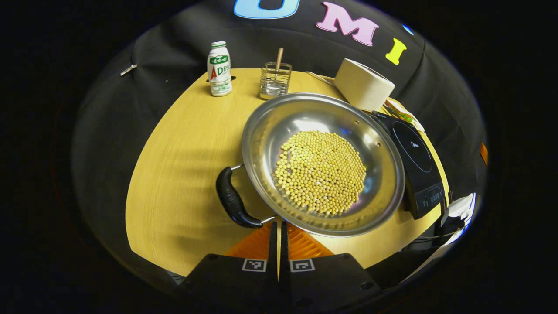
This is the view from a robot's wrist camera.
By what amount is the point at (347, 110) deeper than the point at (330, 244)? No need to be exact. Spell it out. nine centimetres
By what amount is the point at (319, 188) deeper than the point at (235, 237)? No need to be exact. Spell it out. five centimetres
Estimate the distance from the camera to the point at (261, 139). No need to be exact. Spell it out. twenty-one centimetres
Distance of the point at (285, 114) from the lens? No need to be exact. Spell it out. twenty-five centimetres
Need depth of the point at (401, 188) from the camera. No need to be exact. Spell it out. eighteen centimetres
